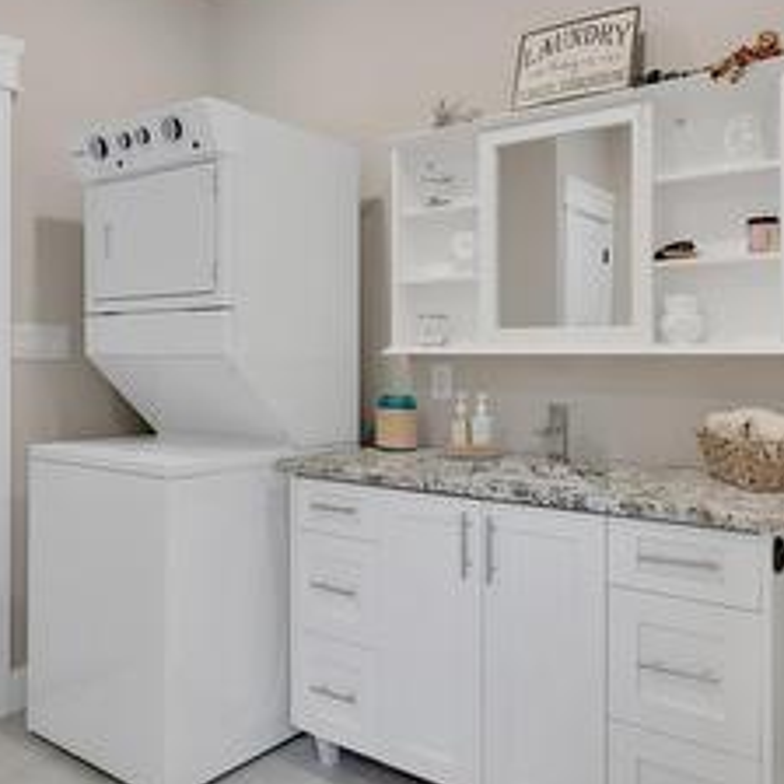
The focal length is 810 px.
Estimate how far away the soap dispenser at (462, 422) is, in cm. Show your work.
Edges: (460, 391), (460, 453)
Real size ≈ 19.6 cm
Size in pixels = 453 - 391 = 62 px
Distance from the camera = focal length × real size / size in pixels = 810 × 19.6 / 62 = 256.1 cm
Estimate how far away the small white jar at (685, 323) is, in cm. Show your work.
Edges: (682, 293), (682, 346)
Real size ≈ 14.3 cm
Size in pixels = 346 - 293 = 53 px
Distance from the camera = focal length × real size / size in pixels = 810 × 14.3 / 53 = 218.5 cm
